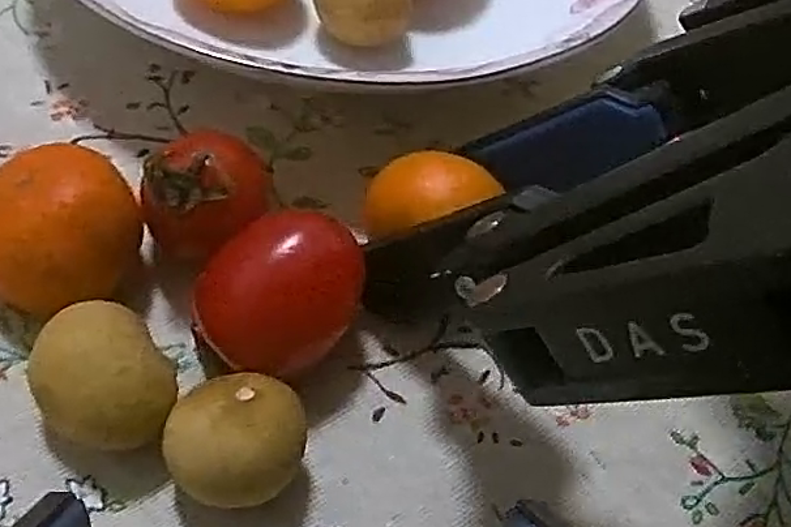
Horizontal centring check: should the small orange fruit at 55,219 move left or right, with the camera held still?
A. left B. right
B
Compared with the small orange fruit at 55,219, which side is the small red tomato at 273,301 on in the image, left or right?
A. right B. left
A
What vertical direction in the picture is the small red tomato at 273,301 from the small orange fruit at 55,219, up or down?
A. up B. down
B
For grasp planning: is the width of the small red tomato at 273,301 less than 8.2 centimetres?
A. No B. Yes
B
